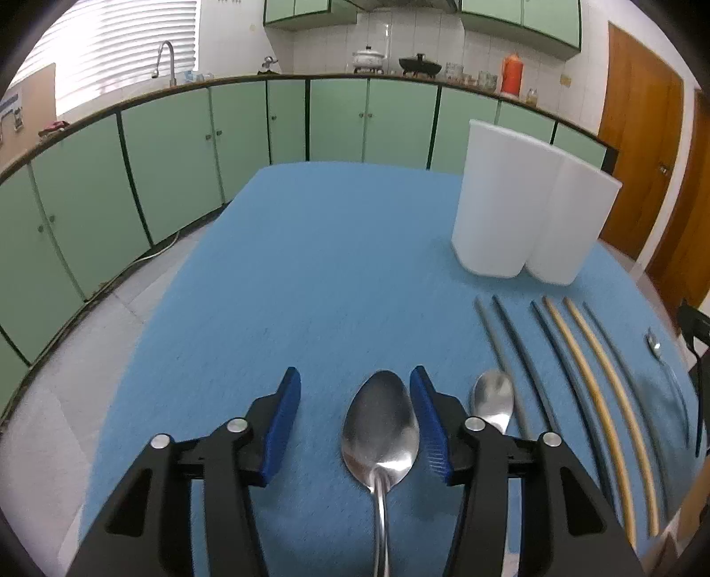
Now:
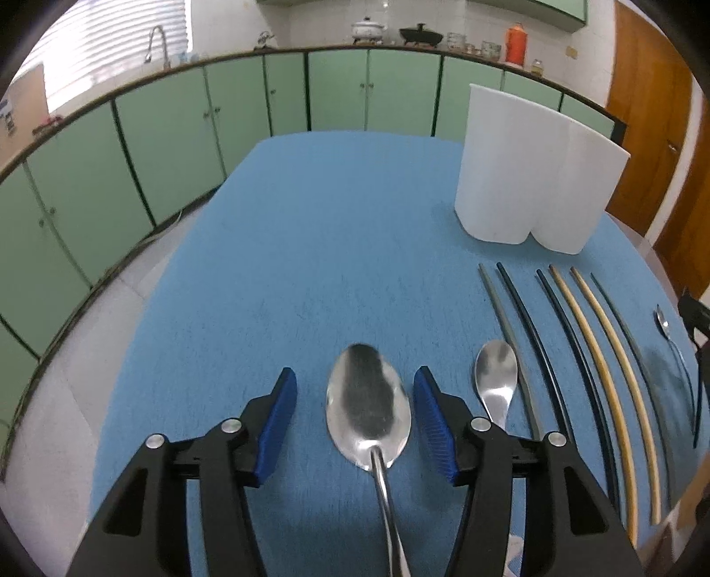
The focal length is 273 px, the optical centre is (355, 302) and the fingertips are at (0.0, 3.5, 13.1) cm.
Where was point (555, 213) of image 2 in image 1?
[548, 245]
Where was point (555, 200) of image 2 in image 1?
[548, 233]
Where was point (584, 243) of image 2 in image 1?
[577, 273]
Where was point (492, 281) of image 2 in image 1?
[488, 313]
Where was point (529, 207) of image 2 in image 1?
[523, 240]
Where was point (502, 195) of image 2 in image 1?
[499, 230]
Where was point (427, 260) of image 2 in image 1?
[426, 294]
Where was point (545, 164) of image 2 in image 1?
[539, 199]
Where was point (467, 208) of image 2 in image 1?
[464, 242]
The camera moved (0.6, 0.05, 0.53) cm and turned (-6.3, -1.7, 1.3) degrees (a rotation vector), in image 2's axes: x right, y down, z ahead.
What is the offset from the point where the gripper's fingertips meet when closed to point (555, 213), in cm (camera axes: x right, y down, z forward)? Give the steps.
Same point in image 1: (548, 245)
Lens distortion: too large to triangulate
Estimated depth ≈ 18.1 cm
Right of the camera ≈ 17.4 cm
Down from the camera ≈ -7.8 cm
Offset = (right, down, depth) - fingertips = (17.4, -7.8, 18.1) - (0.0, 3.5, 13.1) = (17.4, -11.3, 5.0) cm
Between the fingers? no
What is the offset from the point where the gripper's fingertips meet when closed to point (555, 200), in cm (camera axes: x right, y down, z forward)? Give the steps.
Same point in image 1: (548, 233)
Lens distortion: too large to triangulate
Estimated depth ≈ 17.3 cm
Right of the camera ≈ 16.9 cm
Down from the camera ≈ -8.6 cm
Offset = (right, down, depth) - fingertips = (16.9, -8.6, 17.3) - (0.0, 3.5, 13.1) = (16.9, -12.1, 4.2) cm
Between the fingers? no
